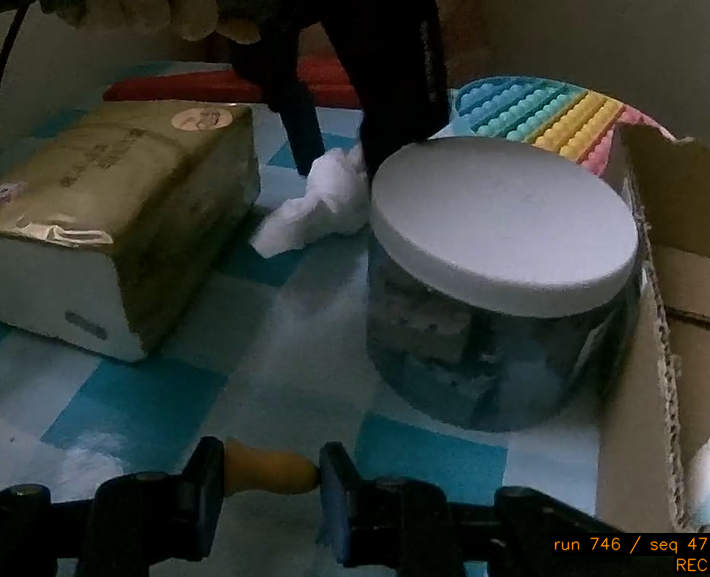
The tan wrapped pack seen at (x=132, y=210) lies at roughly 7.7 inches from the camera.
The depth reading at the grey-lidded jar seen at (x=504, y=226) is 7.0 inches.
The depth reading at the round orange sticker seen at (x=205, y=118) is 10.0 inches.
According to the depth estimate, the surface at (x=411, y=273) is 6.9 inches from the camera.
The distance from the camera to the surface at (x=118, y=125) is 9.9 inches.
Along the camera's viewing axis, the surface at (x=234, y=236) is 11.2 inches out.
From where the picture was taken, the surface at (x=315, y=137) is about 11.2 inches away.
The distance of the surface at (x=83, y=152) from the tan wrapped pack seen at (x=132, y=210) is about 2.4 inches.
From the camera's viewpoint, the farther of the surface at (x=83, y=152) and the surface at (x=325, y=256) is the surface at (x=325, y=256).
